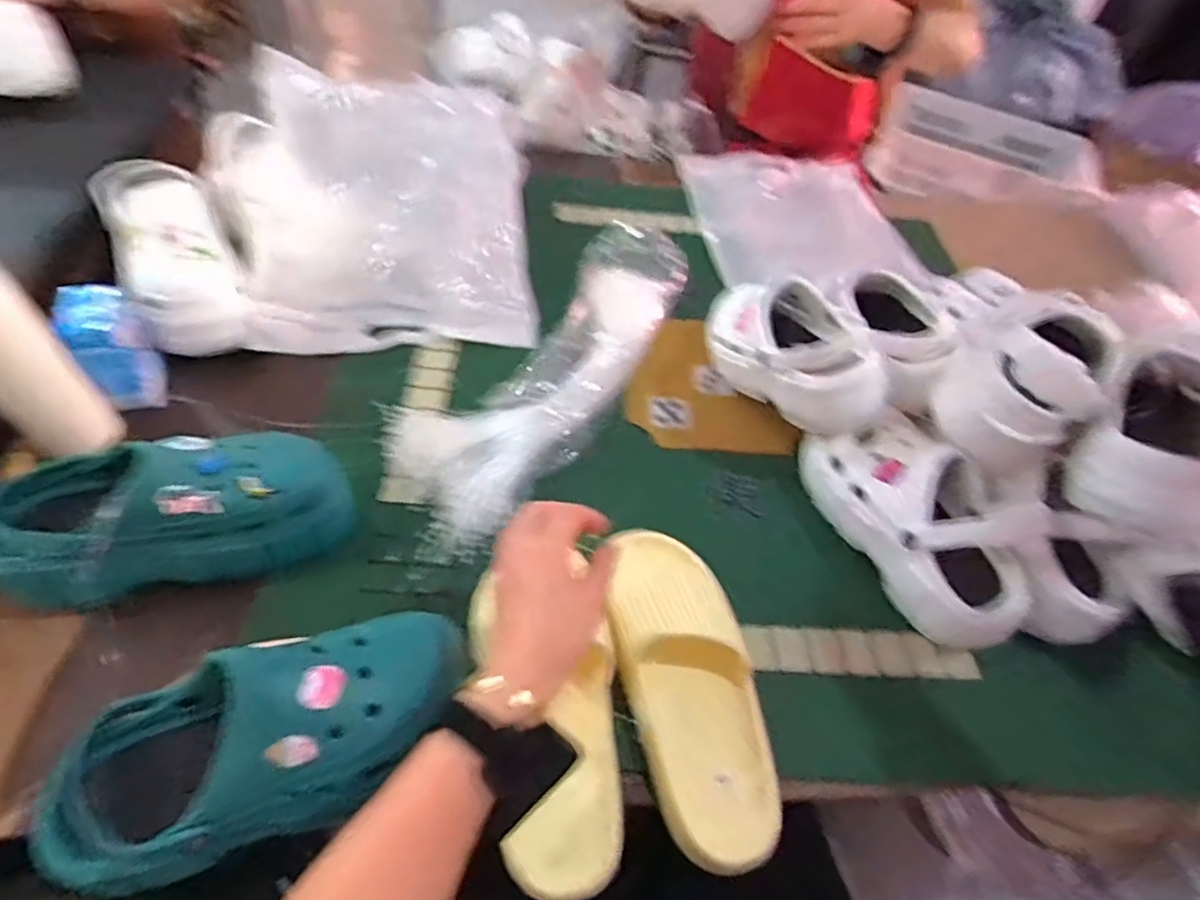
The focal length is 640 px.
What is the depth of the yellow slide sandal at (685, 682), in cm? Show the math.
Endpoints: (644, 530), (747, 872)
Real span ≈ 28.5 cm
Span in the image = √((747 − 644)² + (872 − 530)²) = 357 px
Distance from the camera = focal length × real span / span in the image = 640 × 28.5 / 357 = 51.1 cm
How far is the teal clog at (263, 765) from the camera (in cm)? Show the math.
Endpoints: (30, 826), (468, 668)
Real span ≈ 30.9 cm
Span in the image = √((468 − 30)² + (826 − 668)²) = 466 px
Distance from the camera = focal length × real span / span in the image = 640 × 30.9 / 466 = 42.4 cm
